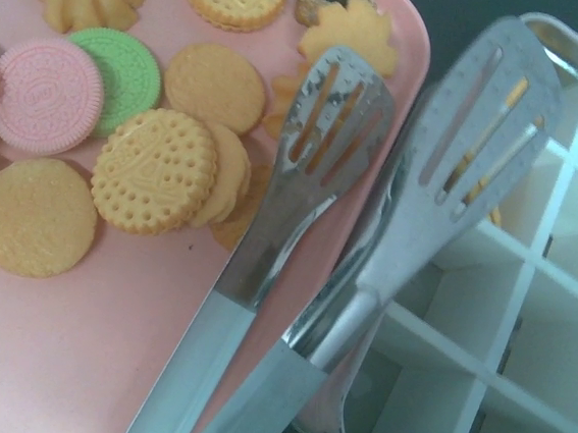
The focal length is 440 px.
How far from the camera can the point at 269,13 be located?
19.3 centimetres

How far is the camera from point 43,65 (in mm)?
154

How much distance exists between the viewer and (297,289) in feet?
0.578

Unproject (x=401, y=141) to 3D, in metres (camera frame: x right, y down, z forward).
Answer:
(0.048, -0.033, 0.198)

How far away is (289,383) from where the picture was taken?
121 millimetres

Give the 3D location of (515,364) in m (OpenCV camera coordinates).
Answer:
(0.096, 0.063, 0.194)

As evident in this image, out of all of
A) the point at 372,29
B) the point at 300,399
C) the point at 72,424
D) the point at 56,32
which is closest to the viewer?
the point at 300,399

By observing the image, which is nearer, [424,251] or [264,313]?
[424,251]

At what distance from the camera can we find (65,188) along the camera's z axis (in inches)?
6.04

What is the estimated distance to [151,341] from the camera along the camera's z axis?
15.8cm

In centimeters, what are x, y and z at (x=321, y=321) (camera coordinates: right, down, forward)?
(0.9, 2.9, 12.2)

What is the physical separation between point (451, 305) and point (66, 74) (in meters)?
0.171

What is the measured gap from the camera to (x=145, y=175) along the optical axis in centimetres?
15.1

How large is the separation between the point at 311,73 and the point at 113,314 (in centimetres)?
11.8

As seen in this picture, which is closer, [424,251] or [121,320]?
[424,251]

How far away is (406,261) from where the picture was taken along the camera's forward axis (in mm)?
127

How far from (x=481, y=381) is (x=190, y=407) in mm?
97

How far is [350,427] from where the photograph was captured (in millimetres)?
173

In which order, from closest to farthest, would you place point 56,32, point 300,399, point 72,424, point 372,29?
point 300,399
point 72,424
point 56,32
point 372,29

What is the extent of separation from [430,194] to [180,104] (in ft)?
0.339

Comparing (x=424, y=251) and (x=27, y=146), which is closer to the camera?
(x=424, y=251)

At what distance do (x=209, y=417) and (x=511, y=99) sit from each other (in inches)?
5.63
